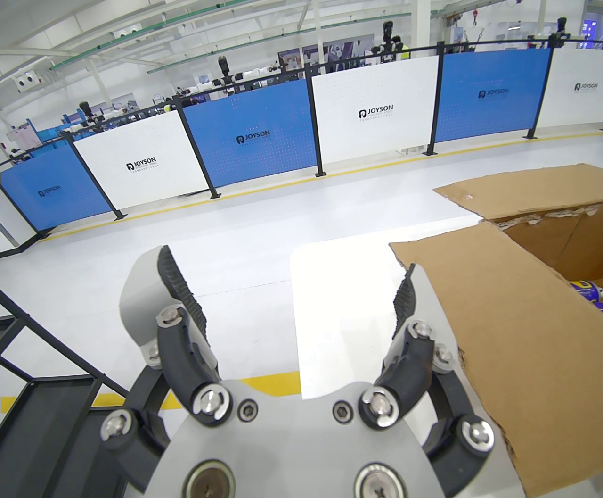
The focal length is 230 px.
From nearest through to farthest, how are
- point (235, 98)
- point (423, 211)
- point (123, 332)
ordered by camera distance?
point (123, 332)
point (423, 211)
point (235, 98)

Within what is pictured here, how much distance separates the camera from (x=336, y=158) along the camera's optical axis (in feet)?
9.155

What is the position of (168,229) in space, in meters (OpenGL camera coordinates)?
(-1.314, 0.263, -2.360)

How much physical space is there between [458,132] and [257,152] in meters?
2.477

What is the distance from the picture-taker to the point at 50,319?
5.032 feet

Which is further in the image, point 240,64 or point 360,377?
point 240,64

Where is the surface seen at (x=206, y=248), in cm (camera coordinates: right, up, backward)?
(-74.5, 5.1, -193.6)

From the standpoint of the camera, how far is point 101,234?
8.442 ft

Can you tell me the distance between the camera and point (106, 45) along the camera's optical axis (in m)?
4.956

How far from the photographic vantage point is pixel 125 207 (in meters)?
2.959

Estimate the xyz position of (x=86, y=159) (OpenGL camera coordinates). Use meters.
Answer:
(-2.505, 1.152, -2.580)

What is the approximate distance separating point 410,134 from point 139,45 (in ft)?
22.568

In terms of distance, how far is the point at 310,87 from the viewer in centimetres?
233.9

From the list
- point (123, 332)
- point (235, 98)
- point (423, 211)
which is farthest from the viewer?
point (235, 98)

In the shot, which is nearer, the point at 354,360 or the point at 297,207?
the point at 354,360

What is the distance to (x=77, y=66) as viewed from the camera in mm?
5067

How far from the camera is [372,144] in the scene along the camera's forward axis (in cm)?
270.9

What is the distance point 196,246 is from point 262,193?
1123mm

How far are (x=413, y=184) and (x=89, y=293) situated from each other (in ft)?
10.055

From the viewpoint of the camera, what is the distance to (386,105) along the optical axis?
8.099 feet

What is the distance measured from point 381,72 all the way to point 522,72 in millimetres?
1733

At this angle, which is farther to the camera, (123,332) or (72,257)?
(72,257)

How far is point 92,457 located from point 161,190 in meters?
2.783
